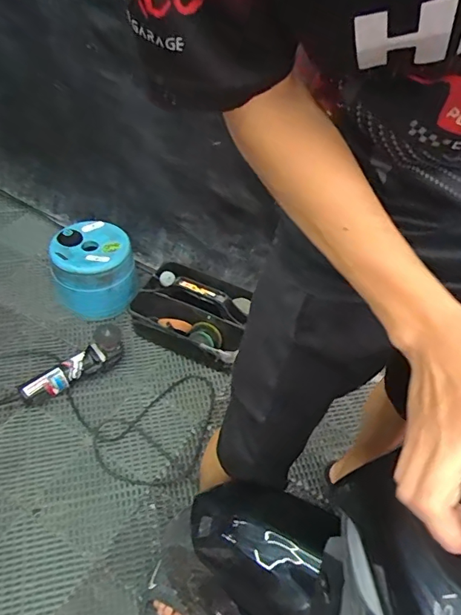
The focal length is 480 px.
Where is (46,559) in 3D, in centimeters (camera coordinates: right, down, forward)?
(-39.8, 54.4, 103.4)

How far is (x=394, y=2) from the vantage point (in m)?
0.239

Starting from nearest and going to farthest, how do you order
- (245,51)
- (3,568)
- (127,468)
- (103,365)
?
1. (245,51)
2. (3,568)
3. (127,468)
4. (103,365)

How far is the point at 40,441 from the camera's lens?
121.0 centimetres

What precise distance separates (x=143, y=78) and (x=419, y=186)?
976mm

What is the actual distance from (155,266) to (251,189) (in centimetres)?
54.0

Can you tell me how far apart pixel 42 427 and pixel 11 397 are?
13.1 centimetres

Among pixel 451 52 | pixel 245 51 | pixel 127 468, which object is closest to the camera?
pixel 451 52

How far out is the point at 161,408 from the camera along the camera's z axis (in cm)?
128.4

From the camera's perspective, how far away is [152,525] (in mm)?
1084

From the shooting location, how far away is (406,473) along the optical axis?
32.5 cm

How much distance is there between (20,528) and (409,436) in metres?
1.026

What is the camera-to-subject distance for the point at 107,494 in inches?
44.46

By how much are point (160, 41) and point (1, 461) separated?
115.7 cm

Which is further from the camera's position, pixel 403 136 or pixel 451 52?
pixel 403 136

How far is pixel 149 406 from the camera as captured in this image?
1.287 meters

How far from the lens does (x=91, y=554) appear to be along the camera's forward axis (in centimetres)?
103.9

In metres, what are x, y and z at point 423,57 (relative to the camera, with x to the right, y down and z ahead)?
(0.112, -0.146, 0.279)

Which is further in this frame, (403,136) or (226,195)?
(226,195)

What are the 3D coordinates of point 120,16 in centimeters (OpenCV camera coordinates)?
(-24.5, -64.6, 106.1)

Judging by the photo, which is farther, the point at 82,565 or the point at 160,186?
the point at 160,186

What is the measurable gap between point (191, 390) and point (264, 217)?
0.511 meters

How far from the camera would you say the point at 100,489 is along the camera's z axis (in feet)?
3.730
